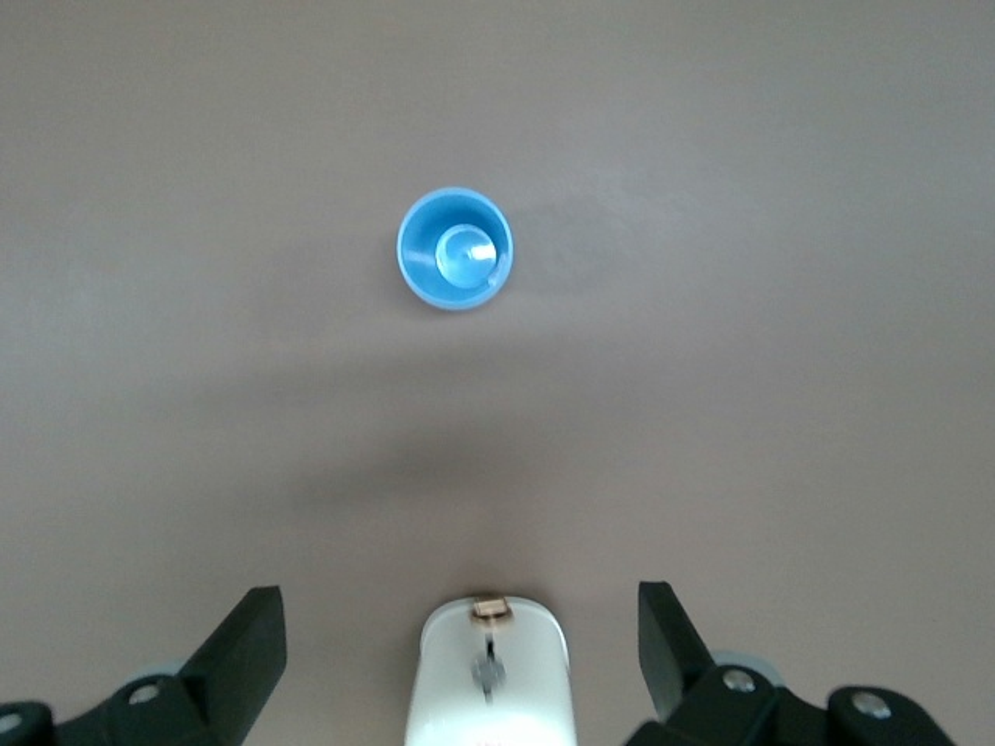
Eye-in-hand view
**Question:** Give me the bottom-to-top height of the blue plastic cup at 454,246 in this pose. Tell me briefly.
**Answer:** It stands 9.0 centimetres high.

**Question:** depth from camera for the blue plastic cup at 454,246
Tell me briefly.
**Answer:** Looks like 52.4 centimetres.

